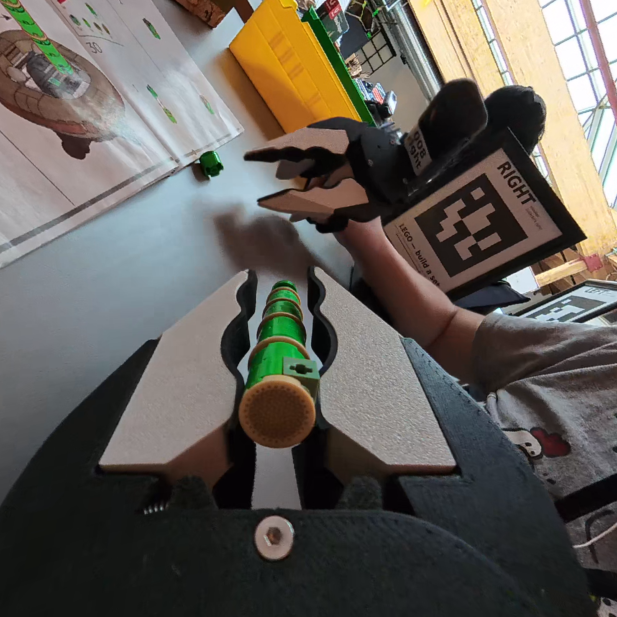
**Would you say the surface at [200, 318] is behind the surface at [530, 501], depth-wise, from the camera's view? Write 1 for yes and 0 for no.**
1

**Would you say the green stalk at [276, 344] is behind the surface at [546, 47], depth-wise, from the camera's view? Write 1 for yes and 0 for no.**
0

**Would you say the surface at [232, 229] is behind the surface at [265, 126], depth-wise, from the camera's view? Write 1 for yes and 0 for no.**
0

**depth of the surface at [98, 17]
Give it in cm.**
21.9 cm

